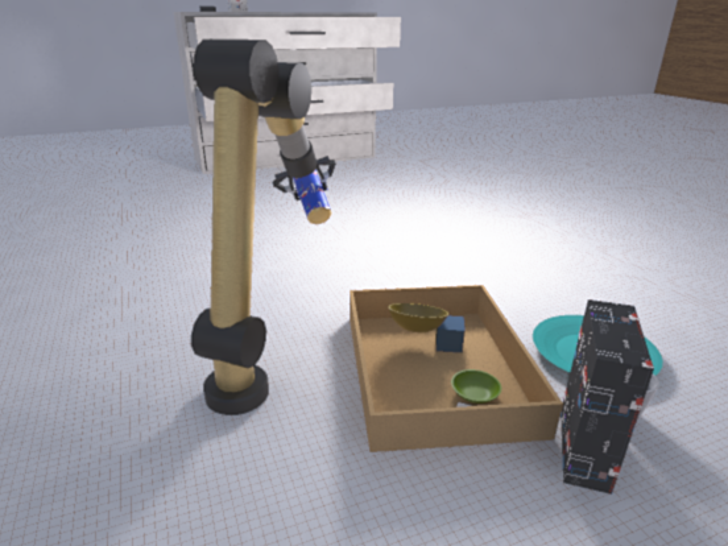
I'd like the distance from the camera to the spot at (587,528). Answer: 26.8 inches.
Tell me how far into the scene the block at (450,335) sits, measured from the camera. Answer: 40.1 inches or so.
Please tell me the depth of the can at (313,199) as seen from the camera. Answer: Depth: 41.1 inches.
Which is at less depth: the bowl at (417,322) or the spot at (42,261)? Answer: The nearer one is the bowl at (417,322).
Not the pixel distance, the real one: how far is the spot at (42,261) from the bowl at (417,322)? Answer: I get 42.9 inches.
